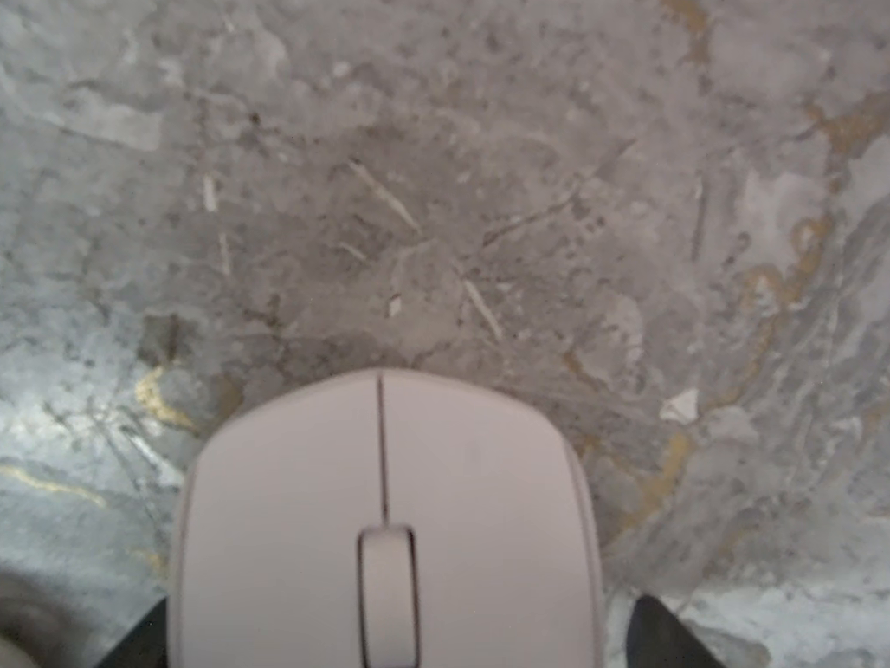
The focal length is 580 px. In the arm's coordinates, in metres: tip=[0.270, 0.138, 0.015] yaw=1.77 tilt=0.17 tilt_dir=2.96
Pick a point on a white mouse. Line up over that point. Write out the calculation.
White mouse: at (387, 603)
Where the gripper would land: (415, 594)
Gap right in the picture ≈ -0.004 m
Gap up in the picture ≈ 0.023 m
Picture right, in the arm's axes = (cos(yaw), sin(yaw)) = (cos(1.77), sin(1.77)) = (-0.198, 0.980)
Picture up, in the arm's axes = (-sin(yaw), cos(yaw)) = (-0.980, -0.198)
Move = gap right × picture right + gap up × picture up = -0.004 × (-0.198, 0.980) + 0.023 × (-0.980, -0.198) = (-0.022, -0.008) m
Target = tip + move = (0.270, 0.138) + (-0.022, -0.008) = (0.248, 0.130) m
Distance to move = √((-0.022)² + (-0.008)²) = 0.023 m
Lined up already (within 0.02 m)? 0.023 ≥ 0.02, so no
